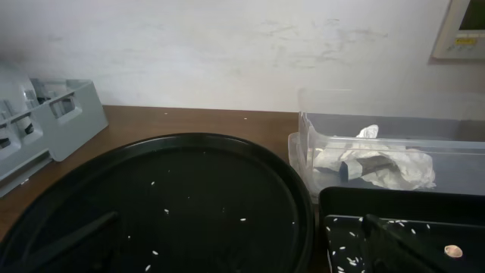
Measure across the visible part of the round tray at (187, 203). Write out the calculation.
Actual span ≈ 36.2 cm
Edges: (33, 202), (310, 202)
Span in the image = 310 - 33 = 277 px
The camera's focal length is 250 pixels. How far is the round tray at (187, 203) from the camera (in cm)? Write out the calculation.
Distance = focal length × actual span / span in the image = 250 × 36.2 / 277 = 32.7 cm
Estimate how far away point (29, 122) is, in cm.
38.7
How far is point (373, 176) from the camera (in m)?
0.33
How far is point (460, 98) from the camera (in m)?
0.54
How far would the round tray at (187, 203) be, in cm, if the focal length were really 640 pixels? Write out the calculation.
Distance = focal length × actual span / span in the image = 640 × 36.2 / 277 = 83.6 cm
